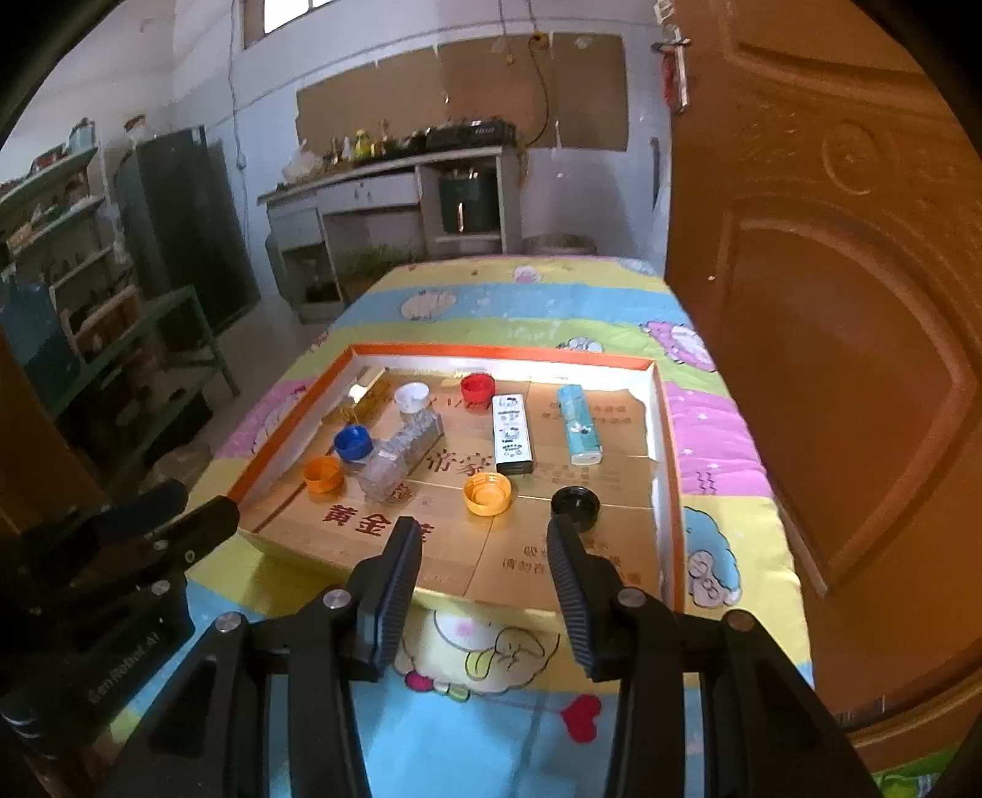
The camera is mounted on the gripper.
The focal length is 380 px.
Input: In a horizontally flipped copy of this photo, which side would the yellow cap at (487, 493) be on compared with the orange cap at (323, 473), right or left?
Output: left
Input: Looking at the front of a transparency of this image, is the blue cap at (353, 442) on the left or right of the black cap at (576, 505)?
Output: left
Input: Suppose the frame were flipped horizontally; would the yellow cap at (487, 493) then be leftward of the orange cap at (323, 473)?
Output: yes
